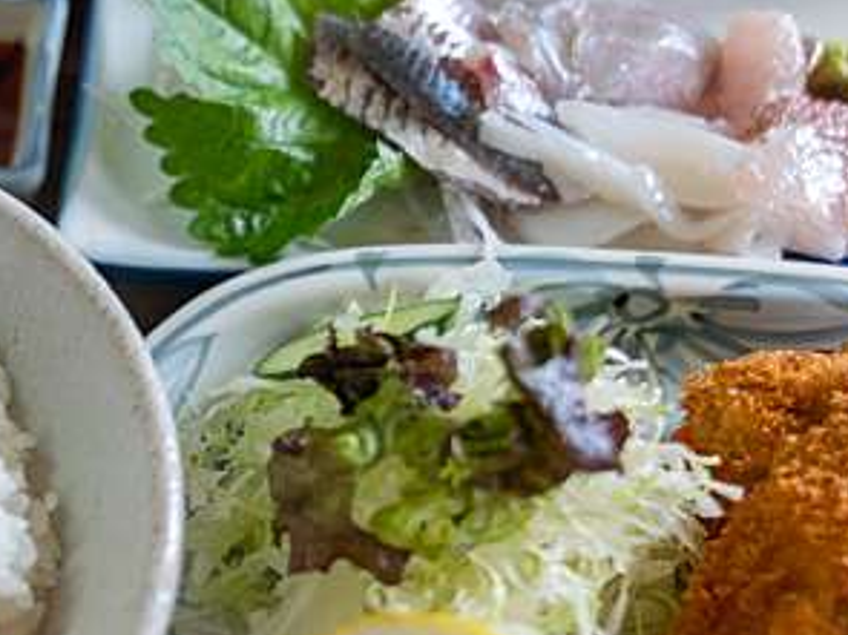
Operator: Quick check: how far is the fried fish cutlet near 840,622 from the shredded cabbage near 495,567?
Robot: Roughly 5.4 cm.
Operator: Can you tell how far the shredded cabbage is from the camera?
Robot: Roughly 26.8 cm.
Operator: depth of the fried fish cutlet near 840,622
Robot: Roughly 25.9 cm.
